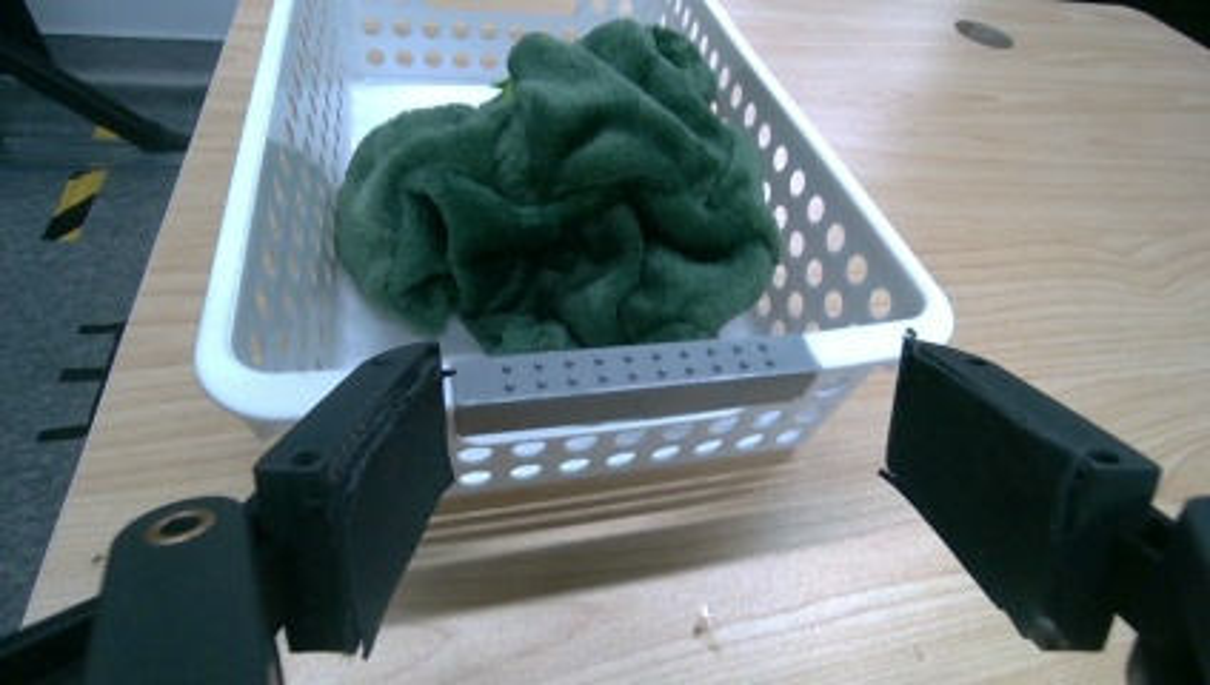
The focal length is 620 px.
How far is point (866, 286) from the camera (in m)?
0.181
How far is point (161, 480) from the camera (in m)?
0.175
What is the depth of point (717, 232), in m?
0.192
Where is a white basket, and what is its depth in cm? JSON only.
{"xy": [589, 412], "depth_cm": 13.1}
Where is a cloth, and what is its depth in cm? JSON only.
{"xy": [552, 215], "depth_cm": 18.7}
